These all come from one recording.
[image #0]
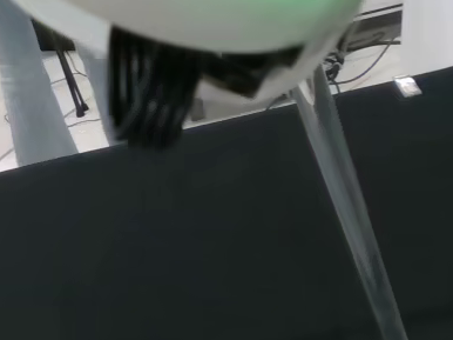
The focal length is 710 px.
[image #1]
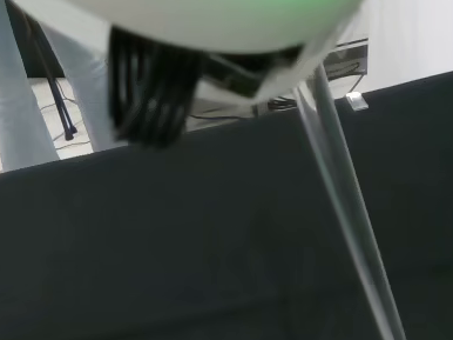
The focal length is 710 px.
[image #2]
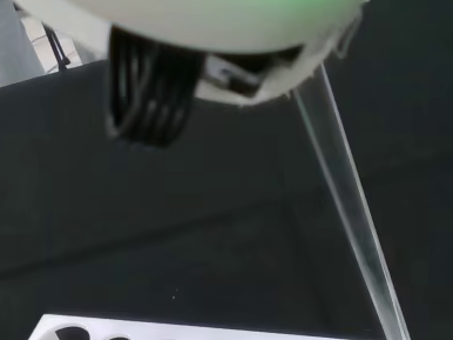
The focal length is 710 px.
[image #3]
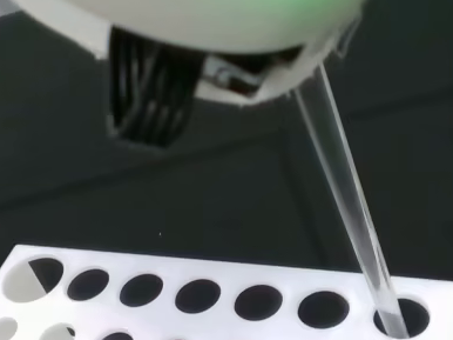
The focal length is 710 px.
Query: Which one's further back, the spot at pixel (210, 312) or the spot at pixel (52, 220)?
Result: The spot at pixel (52, 220).
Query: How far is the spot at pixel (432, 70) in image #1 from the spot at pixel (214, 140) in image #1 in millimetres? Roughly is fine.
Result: 670 millimeters.
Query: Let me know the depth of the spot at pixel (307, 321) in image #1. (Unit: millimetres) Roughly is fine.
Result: 574 millimeters.
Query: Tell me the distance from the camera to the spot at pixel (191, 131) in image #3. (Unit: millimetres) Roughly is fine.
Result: 569 millimeters.
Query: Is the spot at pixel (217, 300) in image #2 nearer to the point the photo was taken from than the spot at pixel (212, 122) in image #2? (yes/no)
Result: Yes.
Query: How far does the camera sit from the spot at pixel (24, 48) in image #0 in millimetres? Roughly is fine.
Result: 1701 millimeters.
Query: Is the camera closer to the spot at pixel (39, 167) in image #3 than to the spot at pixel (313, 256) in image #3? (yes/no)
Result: No.
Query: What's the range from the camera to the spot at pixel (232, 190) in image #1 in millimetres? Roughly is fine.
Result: 761 millimeters.
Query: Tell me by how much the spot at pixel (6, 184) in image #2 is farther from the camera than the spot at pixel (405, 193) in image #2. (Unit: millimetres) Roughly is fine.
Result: 131 millimeters.
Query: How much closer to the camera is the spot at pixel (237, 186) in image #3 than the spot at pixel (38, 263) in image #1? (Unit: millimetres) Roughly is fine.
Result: 201 millimeters.
